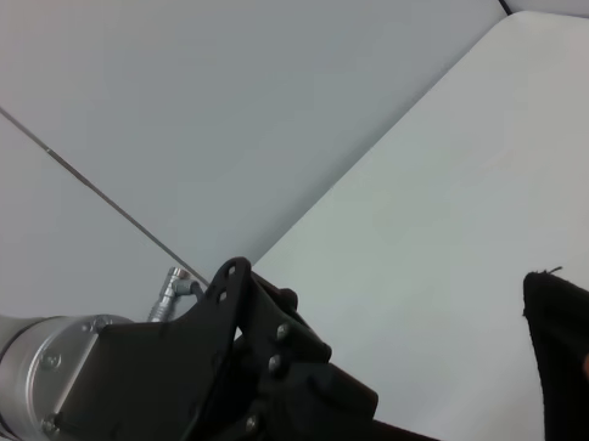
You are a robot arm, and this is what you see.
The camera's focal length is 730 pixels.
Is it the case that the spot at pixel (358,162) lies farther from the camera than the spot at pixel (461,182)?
Yep
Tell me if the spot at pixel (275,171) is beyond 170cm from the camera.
Nope
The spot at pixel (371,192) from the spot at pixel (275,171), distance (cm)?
10.2
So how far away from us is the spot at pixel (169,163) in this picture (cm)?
67.1
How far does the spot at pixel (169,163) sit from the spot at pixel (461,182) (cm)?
26.1
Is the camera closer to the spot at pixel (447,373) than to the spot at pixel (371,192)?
Yep
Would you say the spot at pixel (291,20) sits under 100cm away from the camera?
Yep
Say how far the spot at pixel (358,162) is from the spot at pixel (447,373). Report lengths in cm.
29.0
